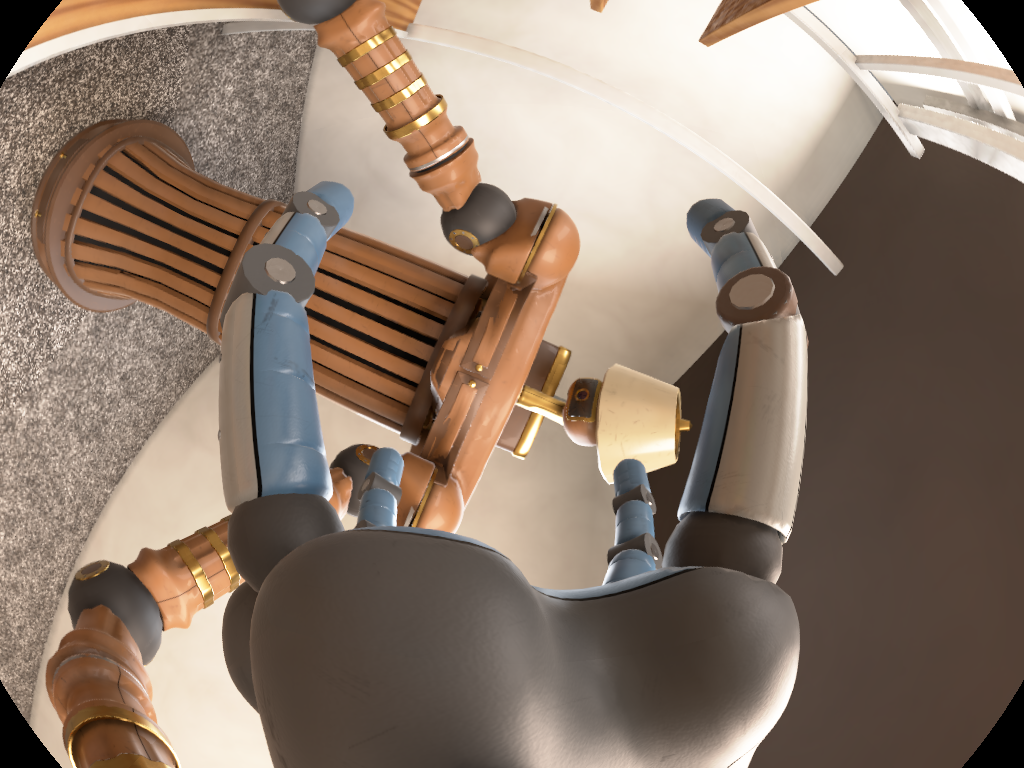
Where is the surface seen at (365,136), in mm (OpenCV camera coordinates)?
(-724, -1223, 1362)

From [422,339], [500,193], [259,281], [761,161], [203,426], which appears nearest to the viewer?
[259,281]

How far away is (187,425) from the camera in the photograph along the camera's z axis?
1276mm

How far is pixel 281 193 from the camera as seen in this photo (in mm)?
1515

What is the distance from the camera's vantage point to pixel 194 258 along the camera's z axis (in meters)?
0.586

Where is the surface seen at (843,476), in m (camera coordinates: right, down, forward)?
(0.945, 0.264, 0.679)

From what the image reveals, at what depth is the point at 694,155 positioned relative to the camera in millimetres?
1157

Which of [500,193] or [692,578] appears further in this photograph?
[500,193]

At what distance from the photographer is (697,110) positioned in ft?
3.333

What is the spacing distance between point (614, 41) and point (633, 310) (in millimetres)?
1318

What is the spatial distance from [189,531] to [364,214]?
1.814 meters

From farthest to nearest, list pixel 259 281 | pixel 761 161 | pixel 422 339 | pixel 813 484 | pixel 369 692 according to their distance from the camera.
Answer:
pixel 761 161 > pixel 813 484 > pixel 422 339 > pixel 259 281 > pixel 369 692

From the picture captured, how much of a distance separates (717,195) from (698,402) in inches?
38.69

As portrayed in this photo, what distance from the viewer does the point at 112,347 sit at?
775 mm

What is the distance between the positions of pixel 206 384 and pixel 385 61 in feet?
6.426

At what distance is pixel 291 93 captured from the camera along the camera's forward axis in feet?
3.603

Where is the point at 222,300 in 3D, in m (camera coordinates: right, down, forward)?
(-0.640, -0.184, 0.591)

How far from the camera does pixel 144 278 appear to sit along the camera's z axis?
540mm

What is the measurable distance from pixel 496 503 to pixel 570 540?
446 millimetres

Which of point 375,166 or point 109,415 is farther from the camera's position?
point 375,166

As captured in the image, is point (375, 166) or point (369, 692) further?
point (375, 166)

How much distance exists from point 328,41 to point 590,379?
621mm

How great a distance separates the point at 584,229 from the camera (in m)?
1.531
